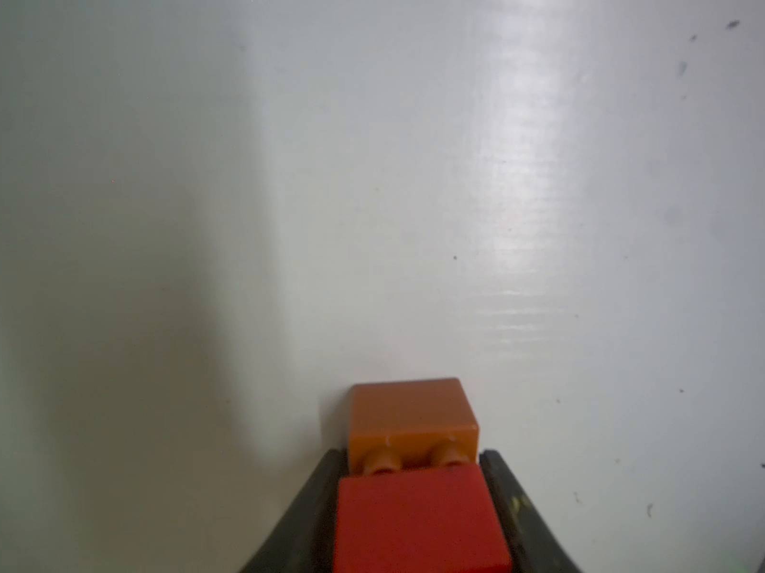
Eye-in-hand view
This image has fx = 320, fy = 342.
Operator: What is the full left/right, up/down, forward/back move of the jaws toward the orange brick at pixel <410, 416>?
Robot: I'd say 0.001 m to the left, 0.024 m up and 0.005 m back.
